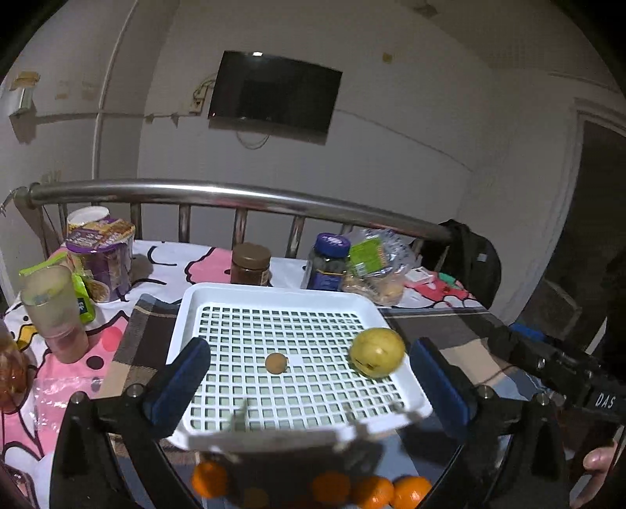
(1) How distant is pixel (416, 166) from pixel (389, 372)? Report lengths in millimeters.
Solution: Estimated: 1813mm.
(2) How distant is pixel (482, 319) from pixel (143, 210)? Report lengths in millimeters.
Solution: Estimated: 1913mm.
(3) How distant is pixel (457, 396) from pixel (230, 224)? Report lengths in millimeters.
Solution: Estimated: 1671mm.
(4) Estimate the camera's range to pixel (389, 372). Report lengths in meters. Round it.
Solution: The depth is 0.28m.
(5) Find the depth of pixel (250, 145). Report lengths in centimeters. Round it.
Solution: 136cm.
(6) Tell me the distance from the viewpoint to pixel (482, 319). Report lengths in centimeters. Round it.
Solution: I'd estimate 52cm.
